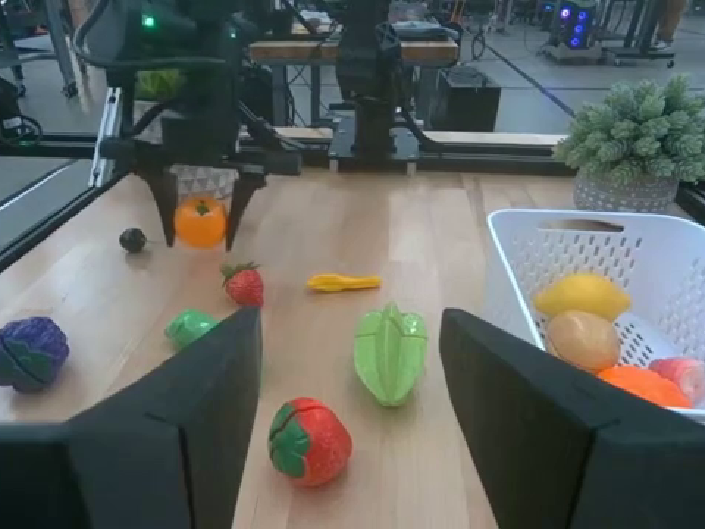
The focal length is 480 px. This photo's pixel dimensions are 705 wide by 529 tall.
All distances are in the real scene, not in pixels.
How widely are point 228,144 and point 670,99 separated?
427 millimetres

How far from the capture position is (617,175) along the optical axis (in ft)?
1.63

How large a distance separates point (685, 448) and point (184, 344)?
0.33 meters

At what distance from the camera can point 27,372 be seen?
29.0 centimetres

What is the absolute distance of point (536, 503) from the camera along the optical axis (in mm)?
77

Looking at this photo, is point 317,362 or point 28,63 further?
point 28,63

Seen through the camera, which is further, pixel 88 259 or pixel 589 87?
pixel 589 87

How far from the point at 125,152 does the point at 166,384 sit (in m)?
0.39

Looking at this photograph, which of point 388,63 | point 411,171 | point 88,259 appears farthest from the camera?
point 411,171

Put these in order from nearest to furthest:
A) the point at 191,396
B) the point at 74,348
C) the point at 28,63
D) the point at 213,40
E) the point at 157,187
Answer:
the point at 191,396 < the point at 74,348 < the point at 213,40 < the point at 157,187 < the point at 28,63

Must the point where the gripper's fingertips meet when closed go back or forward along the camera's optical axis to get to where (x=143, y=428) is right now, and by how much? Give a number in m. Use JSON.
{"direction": "back", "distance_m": 0.055}

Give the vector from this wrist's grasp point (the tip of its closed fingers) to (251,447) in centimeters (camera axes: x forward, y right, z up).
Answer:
(17.6, -6.1, -9.3)

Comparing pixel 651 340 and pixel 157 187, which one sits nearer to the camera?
pixel 651 340

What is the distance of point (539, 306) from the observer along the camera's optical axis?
1.272 ft

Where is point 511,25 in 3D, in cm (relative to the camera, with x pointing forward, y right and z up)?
(504.6, 161.6, 244.7)

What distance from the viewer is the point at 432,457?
11.34 inches

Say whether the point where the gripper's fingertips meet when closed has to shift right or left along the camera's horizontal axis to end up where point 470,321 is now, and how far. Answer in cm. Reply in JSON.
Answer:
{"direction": "right", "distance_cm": 2.5}

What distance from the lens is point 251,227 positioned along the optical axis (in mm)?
527

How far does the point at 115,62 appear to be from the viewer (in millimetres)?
342

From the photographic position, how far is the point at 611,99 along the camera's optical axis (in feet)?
1.66

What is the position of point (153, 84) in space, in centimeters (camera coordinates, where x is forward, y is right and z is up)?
(52.1, -22.6, 20.5)

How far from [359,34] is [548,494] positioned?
608 millimetres

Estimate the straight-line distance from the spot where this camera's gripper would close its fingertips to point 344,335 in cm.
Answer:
27.2

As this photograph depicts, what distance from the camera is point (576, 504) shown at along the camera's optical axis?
0.224ft

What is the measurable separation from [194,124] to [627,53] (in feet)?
18.33

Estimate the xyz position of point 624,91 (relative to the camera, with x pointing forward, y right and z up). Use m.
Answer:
(0.505, 0.271, 0.173)

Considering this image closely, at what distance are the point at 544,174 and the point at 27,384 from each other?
0.64 meters
